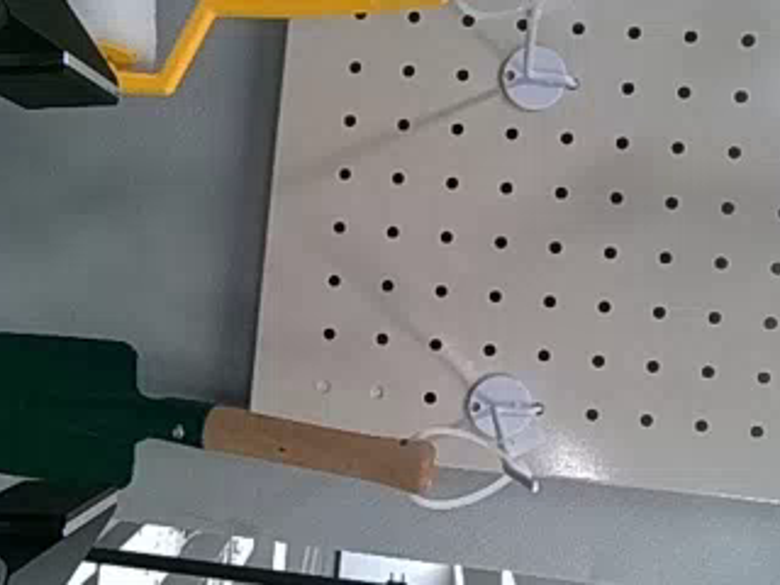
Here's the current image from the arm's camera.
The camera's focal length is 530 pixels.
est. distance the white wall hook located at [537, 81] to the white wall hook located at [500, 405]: 173 mm
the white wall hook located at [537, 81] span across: 34 mm
